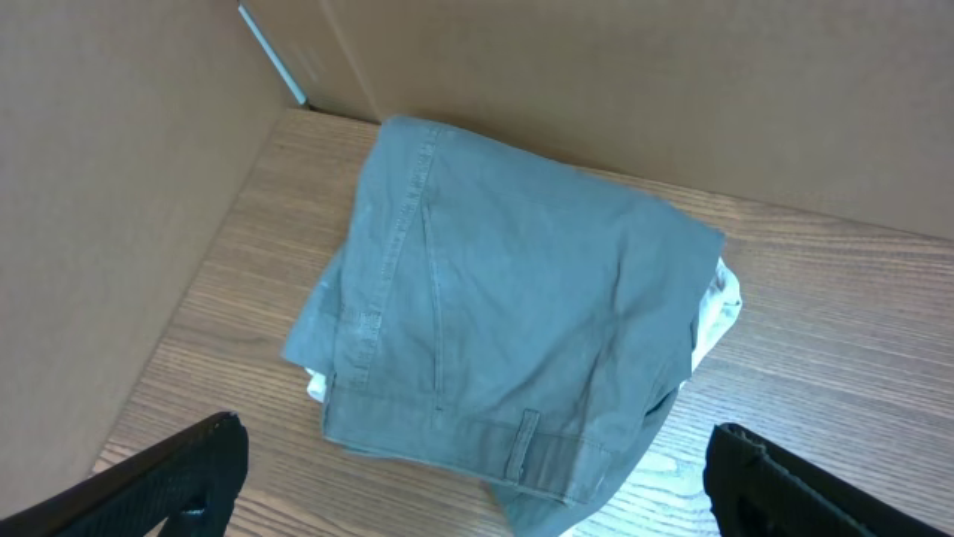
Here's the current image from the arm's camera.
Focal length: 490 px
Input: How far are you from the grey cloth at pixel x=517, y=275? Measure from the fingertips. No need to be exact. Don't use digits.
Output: Twenty-six centimetres.
